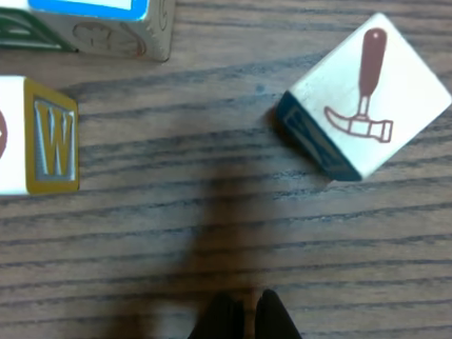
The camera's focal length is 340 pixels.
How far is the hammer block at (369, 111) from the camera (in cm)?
8.4
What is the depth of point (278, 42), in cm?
11.3
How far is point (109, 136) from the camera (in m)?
0.11
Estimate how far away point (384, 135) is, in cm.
8.4
